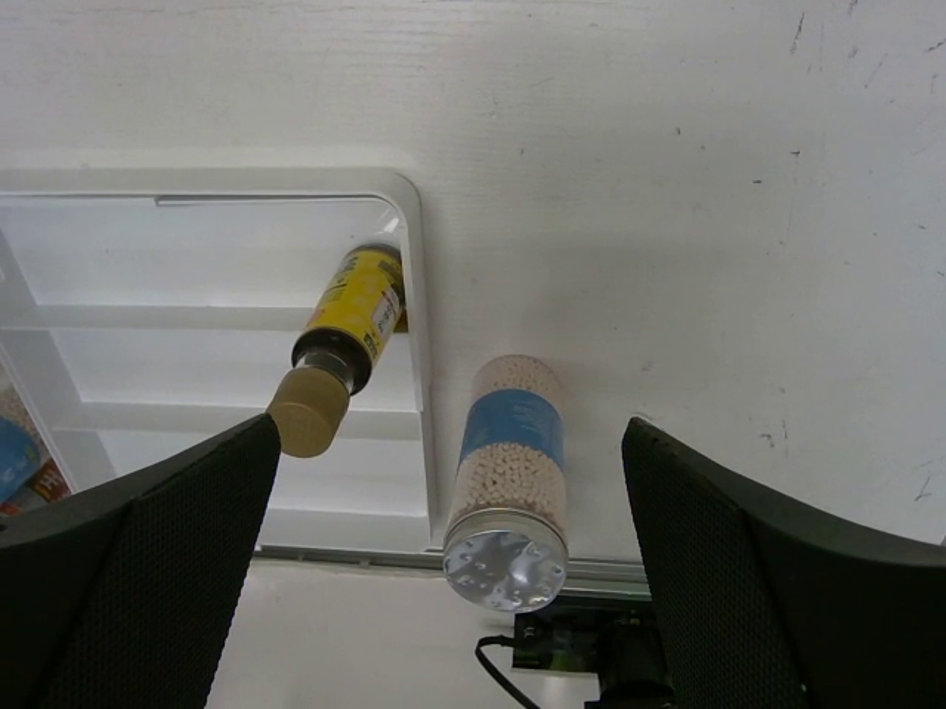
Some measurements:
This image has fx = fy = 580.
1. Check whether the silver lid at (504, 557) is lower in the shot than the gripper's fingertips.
Yes.
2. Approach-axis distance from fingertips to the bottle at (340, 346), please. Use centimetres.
The forward offset of the bottle at (340, 346) from the gripper's fingertips along the approach axis is 8.2 cm.
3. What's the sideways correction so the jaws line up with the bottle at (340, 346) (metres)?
Lining my fingers up with the bottle at (340, 346) takes a sideways move of 0.052 m left.
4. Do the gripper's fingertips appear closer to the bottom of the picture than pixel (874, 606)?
No.
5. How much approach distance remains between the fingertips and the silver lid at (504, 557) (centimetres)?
The remaining forward travel before the fingers are even with the silver lid at (504, 557) is 1.4 cm.
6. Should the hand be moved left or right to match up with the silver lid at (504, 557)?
To line up with the silver lid at (504, 557), the gripper must shift right.
